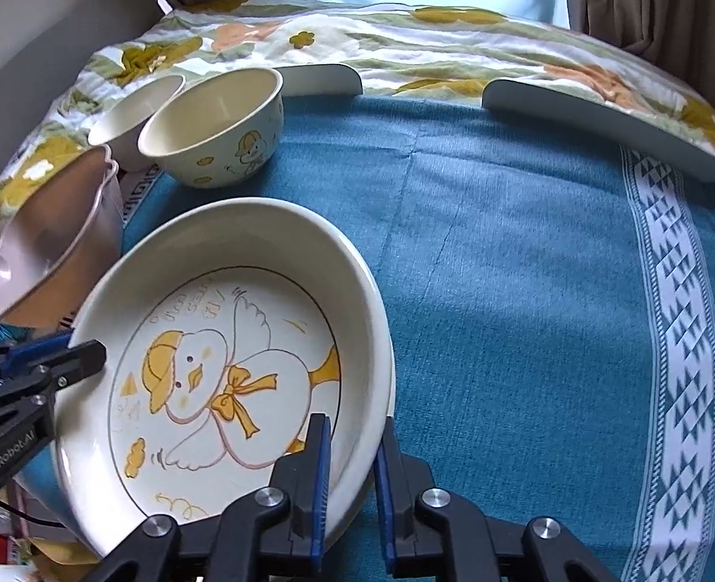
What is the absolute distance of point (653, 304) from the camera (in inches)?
6.62

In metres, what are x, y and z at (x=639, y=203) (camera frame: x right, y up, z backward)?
(0.209, 0.073, -0.206)

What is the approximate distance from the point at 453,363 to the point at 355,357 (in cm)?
6.3

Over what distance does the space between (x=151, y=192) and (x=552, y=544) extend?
0.34m

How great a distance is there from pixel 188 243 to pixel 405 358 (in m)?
0.12

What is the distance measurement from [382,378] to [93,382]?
0.518ft

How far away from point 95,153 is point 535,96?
0.36 m

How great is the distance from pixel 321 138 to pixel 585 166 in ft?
0.67

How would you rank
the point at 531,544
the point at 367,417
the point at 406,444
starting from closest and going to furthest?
the point at 531,544 < the point at 367,417 < the point at 406,444

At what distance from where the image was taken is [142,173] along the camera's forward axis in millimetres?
296

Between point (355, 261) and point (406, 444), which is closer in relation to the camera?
point (355, 261)

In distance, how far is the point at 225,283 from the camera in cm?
17.5

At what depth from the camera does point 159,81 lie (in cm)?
29.5

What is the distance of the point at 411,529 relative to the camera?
0.07 metres

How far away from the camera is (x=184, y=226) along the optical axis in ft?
0.56

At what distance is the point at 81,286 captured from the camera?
19.7 centimetres

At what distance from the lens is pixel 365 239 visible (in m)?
0.21

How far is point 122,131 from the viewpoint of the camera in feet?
0.99

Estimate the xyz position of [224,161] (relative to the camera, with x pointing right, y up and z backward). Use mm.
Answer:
(-86, 88, -218)

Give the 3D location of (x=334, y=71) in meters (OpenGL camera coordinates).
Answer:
(-0.018, 0.192, -0.273)

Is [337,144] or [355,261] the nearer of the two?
[355,261]

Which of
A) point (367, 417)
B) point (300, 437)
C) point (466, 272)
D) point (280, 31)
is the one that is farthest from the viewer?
point (280, 31)

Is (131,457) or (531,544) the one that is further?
(131,457)
